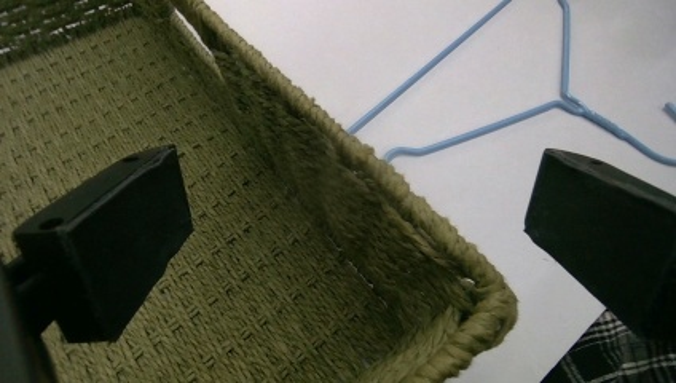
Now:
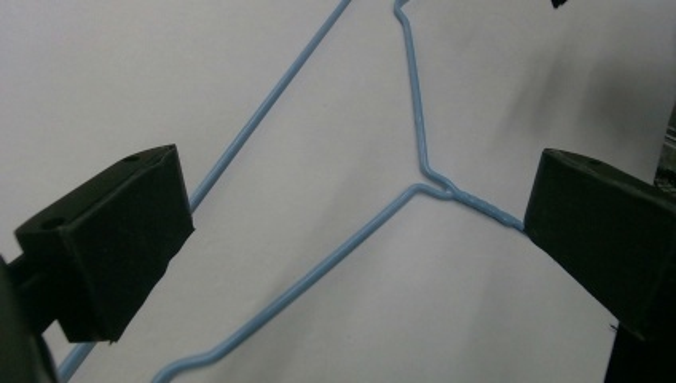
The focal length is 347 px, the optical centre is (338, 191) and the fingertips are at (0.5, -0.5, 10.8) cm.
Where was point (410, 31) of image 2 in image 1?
[569, 10]
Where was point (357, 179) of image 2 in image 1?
[514, 90]
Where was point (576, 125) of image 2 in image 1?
out of view
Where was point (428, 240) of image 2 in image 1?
[559, 132]
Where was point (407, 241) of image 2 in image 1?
[544, 129]
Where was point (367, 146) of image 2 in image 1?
[524, 74]
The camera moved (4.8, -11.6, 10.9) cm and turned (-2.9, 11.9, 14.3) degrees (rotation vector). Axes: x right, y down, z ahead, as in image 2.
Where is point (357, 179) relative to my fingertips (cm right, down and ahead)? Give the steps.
Match in image 1: (514, 90)
Lens distortion: small
Without the rotation = (514, 90) rotated by (2.9, -11.9, -14.3) degrees = (404, 49)
Shift in y = 49 - 179 = -130 px
Pixels from centre = 49 - 191 = -142 px
Depth = (focal length * move down - pixels from centre * move ahead) / shift = (347 * (-11.6) - (-142) * 10.9) / (-130) = (-4025.2 - (-1547.8)) / (-130) = -2477.4 / (-130) = 19.1 cm
Right of the camera = (x - centre x) * depth / focal length = (357 - 338) * 19.1 / 347 = 1.0 cm
Down from the camera = (y - centre y) * depth / focal length = (179 - 191) * 19.1 / 347 = -0.7 cm
Offset = (right, down, depth) - fingertips = (1.0, -0.7, 19.1) - (0.5, -0.5, 10.8) = (0.5, -0.2, 8.3) cm
Between the fingers? no
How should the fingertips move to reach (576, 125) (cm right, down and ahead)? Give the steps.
Match in image 1: out of view, so can't triangulate
Depth: about 22.1 cm
Right of the camera: about 15.3 cm
Down from the camera: about -4.3 cm
Offset = (right, down, depth) - fingertips = (15.3, -4.3, 22.1) - (0.5, -0.5, 10.8) = (14.8, -3.8, 11.3) cm
Between the fingers? no
